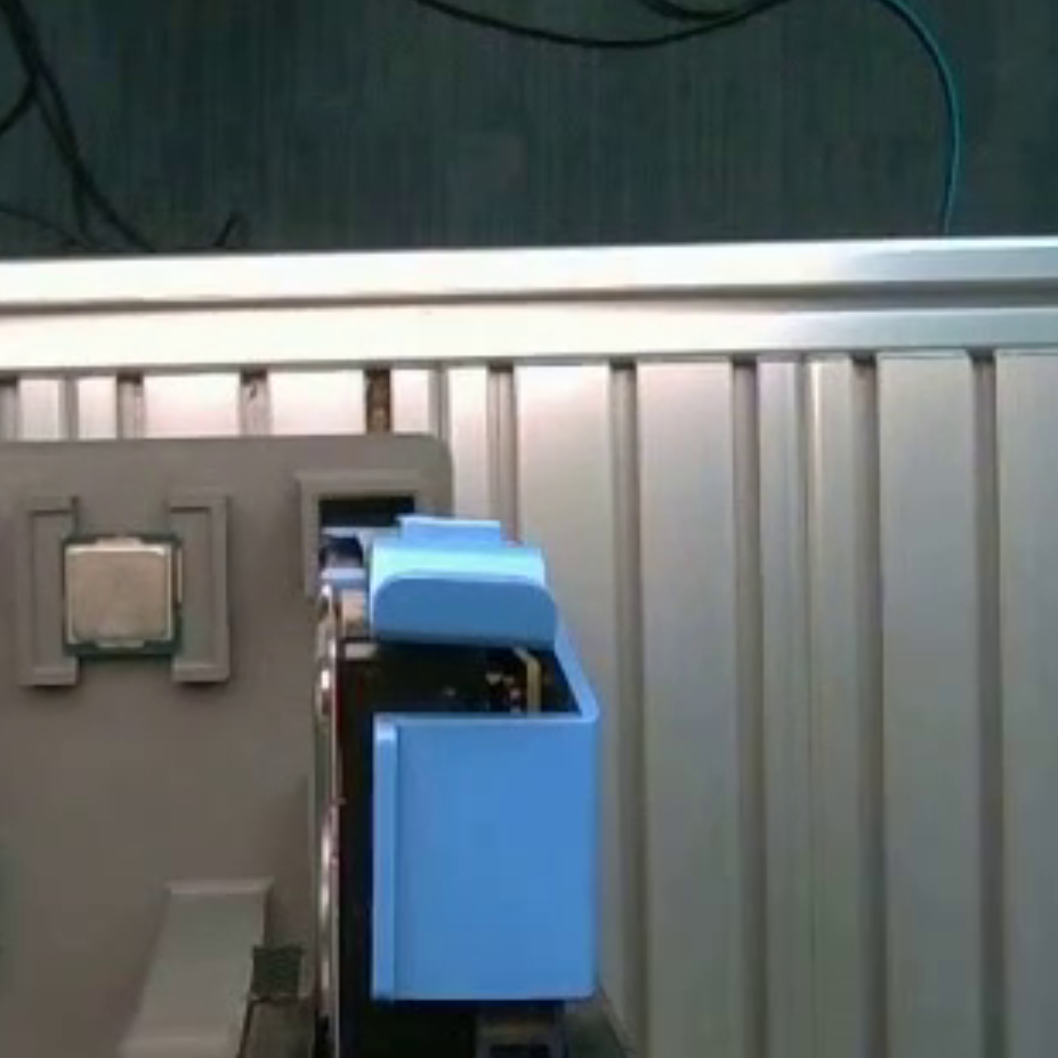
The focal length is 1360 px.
Across, is the processor at pixel (128, 594) bigger than 1.5 cm?
1. No
2. Yes
=> 2. Yes
How distant is the grey fixture tray at pixel (128, 813) from the processor at pixel (128, 594)?
1. 3.4 cm
2. 15.3 cm
3. 7.2 cm
=> 3. 7.2 cm
